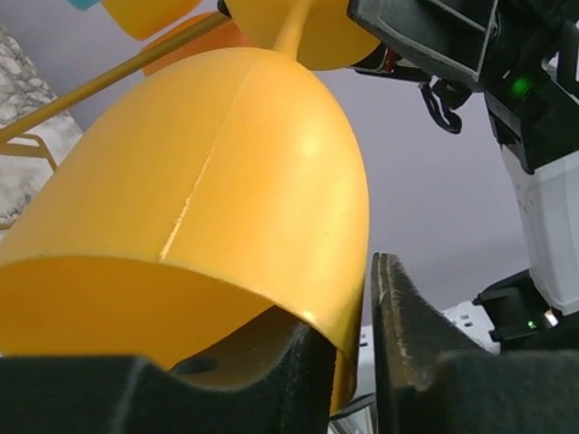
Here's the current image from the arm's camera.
In the real scene, pixel (x=317, y=307) and pixel (x=129, y=274) are separated by 6.6 cm, point to point.
In the real scene, pixel (x=467, y=418) and pixel (x=571, y=49) are separated by 36.3 cm, point to point.
In this image, the depth of pixel (x=250, y=73) is roughly 13.8 cm.
The real-world distance between pixel (x=0, y=154) and pixel (x=100, y=57) is approximately 22.4 cm.
